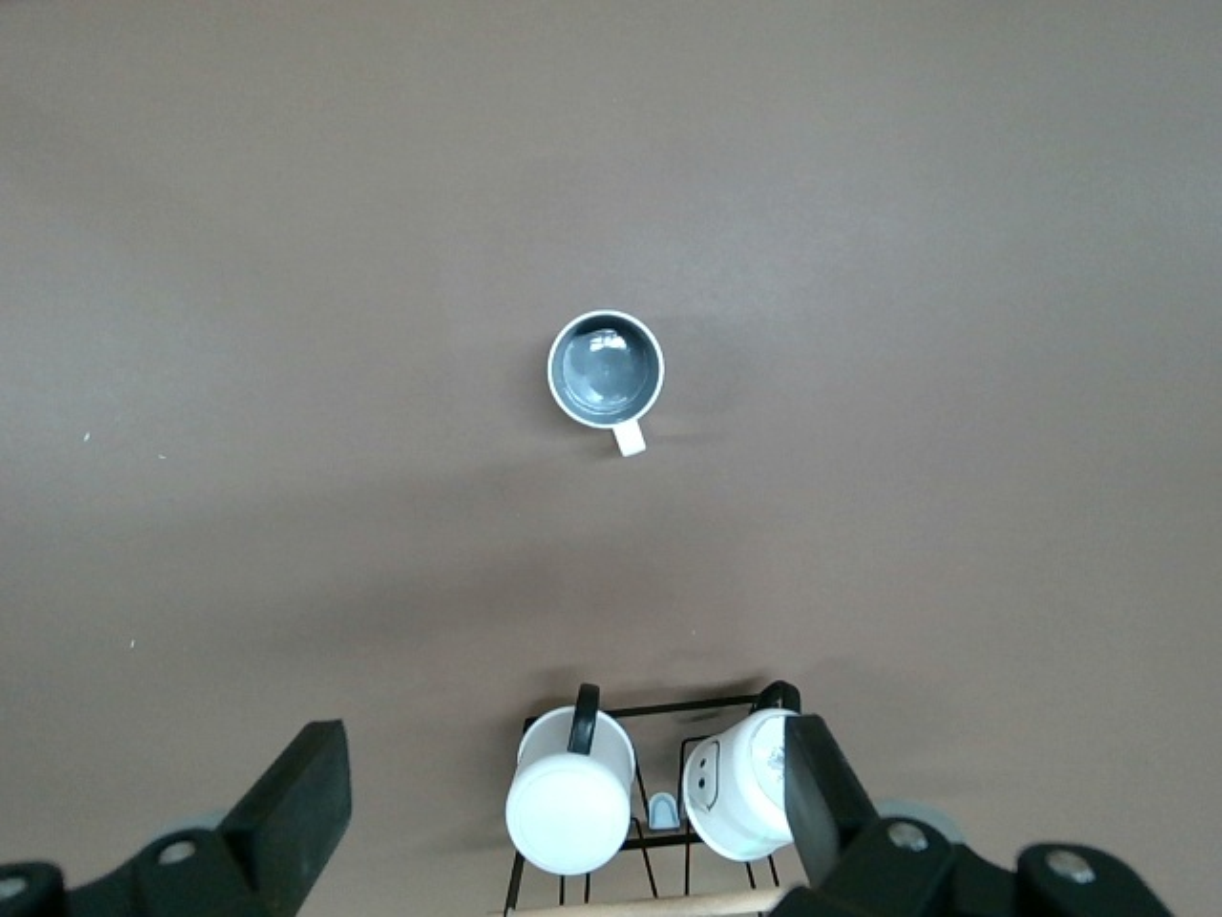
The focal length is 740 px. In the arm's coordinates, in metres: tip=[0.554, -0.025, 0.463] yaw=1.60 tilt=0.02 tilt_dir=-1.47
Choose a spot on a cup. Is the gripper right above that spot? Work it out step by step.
Cup: pixel (604, 362)
Going straight down, the gripper lands at: (608, 467)
Gap right in the image: about -0.001 m
Gap up in the image: about 0.088 m
Image right, in the arm's axes = (cos(yaw), sin(yaw)) = (cos(1.60), sin(1.60)) = (-0.029, 1.000)
Image up, in the arm's axes = (-sin(yaw), cos(yaw)) = (-1.000, -0.029)
Move = gap right * image right + gap up * image up = -0.001 * (-0.029, 1.000) + 0.088 * (-1.000, -0.029) = (-0.088, -0.004) m
Goal = tip + move = (0.554, -0.025) + (-0.088, -0.004) = (0.466, -0.029) m
Length of the move = sqrt((-0.088)^2 + (-0.004)^2) = 0.088 m
Lined up (within 0.02 m)? 0.088 >= 0.02, so no
